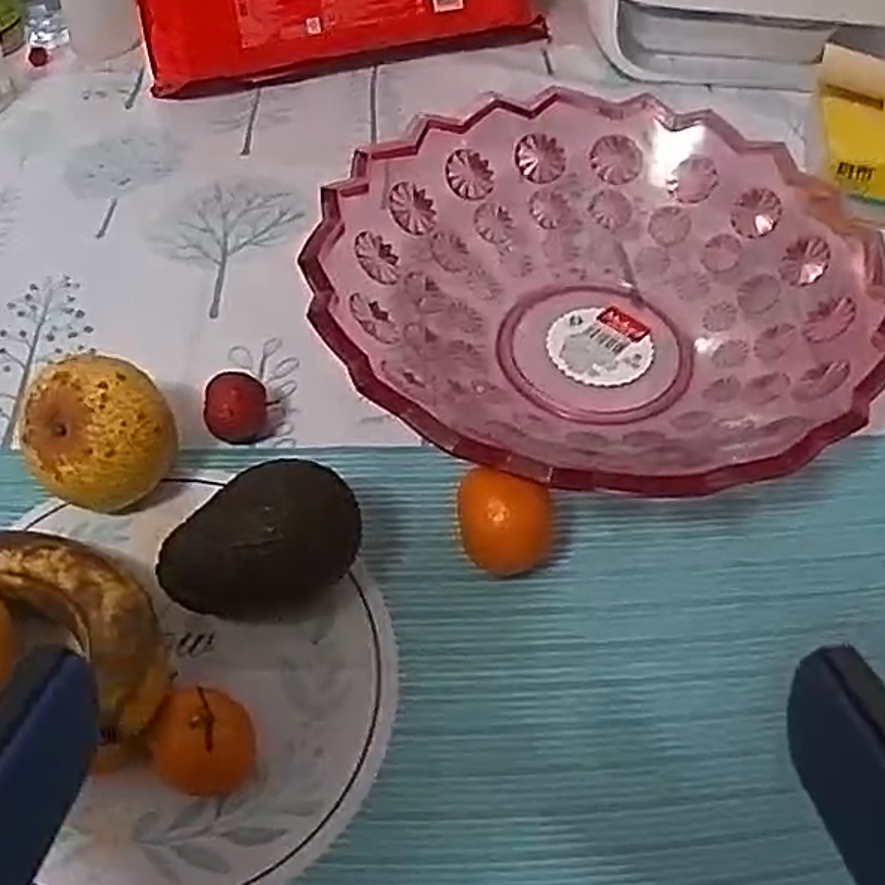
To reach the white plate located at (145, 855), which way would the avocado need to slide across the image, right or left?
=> left
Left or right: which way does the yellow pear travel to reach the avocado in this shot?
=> right
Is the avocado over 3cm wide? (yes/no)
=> yes
